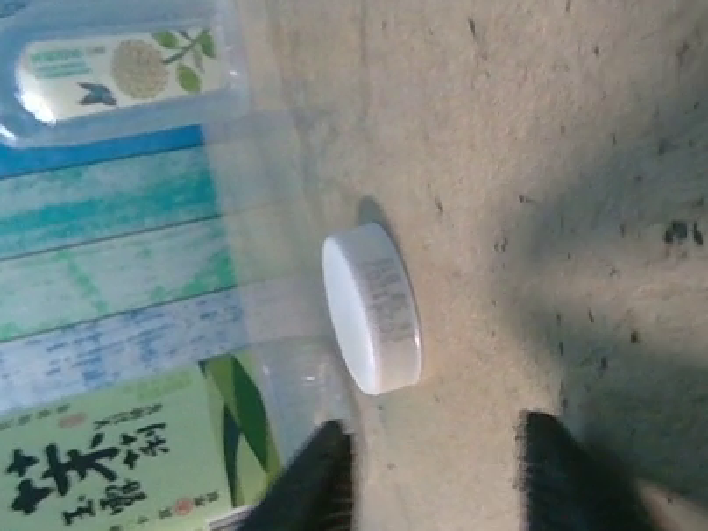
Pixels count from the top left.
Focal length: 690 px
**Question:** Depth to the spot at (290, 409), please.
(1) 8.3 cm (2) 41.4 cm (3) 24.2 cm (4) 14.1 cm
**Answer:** 3

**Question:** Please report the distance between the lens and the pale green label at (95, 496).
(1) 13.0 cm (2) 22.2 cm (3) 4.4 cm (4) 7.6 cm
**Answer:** 2

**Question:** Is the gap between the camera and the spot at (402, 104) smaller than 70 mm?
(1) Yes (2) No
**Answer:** 2

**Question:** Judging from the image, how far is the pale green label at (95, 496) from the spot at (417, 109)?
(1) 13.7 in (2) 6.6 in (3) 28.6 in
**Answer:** 2

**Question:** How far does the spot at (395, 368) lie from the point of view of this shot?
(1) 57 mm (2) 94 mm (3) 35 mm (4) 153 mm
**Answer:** 4

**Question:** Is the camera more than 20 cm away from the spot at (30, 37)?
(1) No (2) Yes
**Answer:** 2

